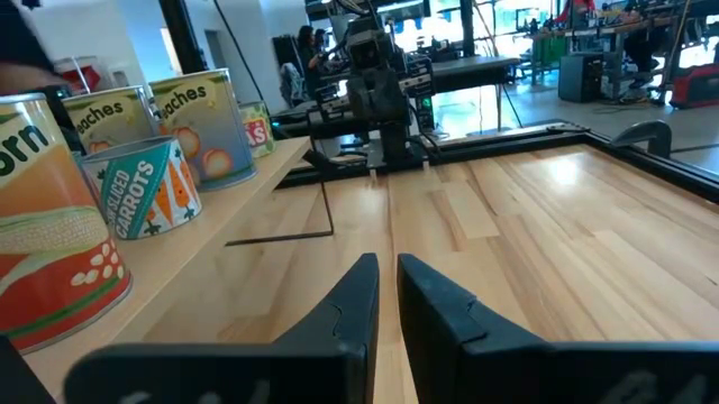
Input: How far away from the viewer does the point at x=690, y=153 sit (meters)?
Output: 2.749
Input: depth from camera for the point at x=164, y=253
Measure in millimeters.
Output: 220
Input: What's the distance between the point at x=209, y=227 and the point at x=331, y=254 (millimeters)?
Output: 254
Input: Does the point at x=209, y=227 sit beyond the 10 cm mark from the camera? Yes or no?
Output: yes
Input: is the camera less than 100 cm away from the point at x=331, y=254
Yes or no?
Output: yes
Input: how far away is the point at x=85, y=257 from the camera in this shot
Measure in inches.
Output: 6.4
